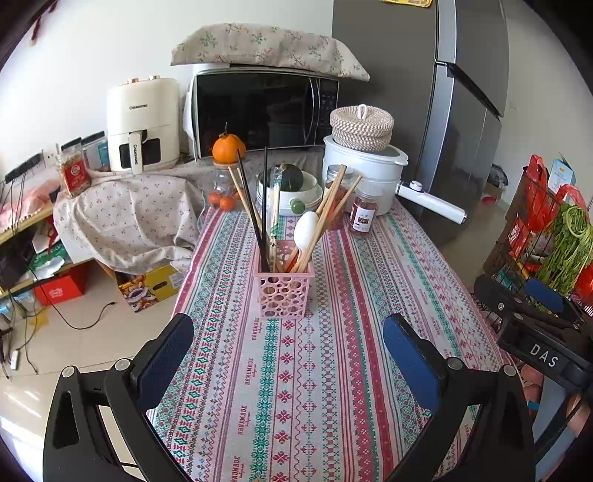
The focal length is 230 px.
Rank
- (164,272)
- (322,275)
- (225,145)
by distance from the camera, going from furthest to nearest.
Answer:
(164,272)
(225,145)
(322,275)

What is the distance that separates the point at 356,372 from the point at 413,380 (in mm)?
234

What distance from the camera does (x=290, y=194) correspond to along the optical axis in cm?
51.4

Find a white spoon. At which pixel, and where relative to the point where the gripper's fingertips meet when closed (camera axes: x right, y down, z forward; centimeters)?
[305, 230], offset (2.1, -6.1, 17.0)

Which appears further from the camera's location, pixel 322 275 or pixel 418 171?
pixel 418 171

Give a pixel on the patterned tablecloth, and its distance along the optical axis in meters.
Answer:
(333, 370), 0.275 meters

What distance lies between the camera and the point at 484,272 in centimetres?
92.4

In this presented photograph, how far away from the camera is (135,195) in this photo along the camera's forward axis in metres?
0.515

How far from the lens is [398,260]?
46.8 cm

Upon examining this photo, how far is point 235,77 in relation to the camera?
45.8 centimetres

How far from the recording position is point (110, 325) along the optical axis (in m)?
0.582

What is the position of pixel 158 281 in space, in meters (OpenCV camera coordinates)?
(-0.433, 0.103, 0.657)

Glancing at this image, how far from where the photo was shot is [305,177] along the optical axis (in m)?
0.594

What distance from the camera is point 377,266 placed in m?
0.452

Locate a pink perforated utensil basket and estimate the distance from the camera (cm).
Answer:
(283, 293), 30.5 cm

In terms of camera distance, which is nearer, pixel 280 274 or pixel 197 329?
pixel 280 274

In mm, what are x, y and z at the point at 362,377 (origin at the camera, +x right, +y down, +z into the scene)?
(99, 174, 266)

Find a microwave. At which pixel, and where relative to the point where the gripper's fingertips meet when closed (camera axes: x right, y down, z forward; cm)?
(263,111), offset (-7.5, -43.1, 43.1)

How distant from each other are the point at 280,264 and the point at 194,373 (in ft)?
0.661

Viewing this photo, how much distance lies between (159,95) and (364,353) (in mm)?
753

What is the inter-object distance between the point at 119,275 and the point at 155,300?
15.6 cm
